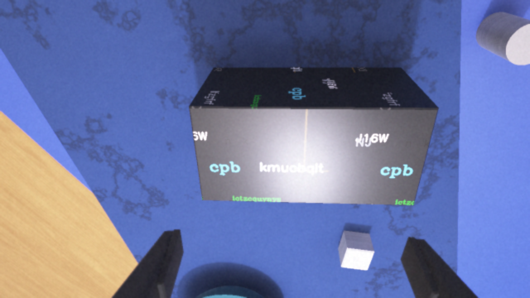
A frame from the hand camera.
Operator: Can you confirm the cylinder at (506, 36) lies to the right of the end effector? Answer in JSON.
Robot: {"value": true}
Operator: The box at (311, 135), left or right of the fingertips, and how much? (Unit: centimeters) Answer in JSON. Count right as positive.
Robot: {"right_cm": 1.3}
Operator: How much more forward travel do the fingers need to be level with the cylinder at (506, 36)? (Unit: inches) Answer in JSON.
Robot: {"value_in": 4.4}
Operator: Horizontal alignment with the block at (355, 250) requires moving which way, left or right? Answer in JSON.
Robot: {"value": "right"}
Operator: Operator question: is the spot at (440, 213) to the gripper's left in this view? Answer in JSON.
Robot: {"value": false}
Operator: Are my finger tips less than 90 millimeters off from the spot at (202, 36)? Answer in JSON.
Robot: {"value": false}
